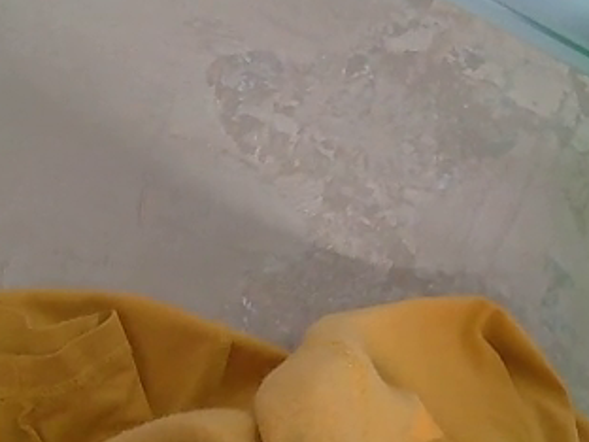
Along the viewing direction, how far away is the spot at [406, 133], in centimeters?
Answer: 49.8 centimeters
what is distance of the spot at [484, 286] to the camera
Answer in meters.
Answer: 0.490 meters
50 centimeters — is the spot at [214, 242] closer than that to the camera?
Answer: yes
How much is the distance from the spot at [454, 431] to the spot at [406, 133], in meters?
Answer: 0.205 meters
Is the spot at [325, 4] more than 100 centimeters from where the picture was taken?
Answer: no
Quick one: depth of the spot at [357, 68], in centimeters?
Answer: 49.4 centimeters
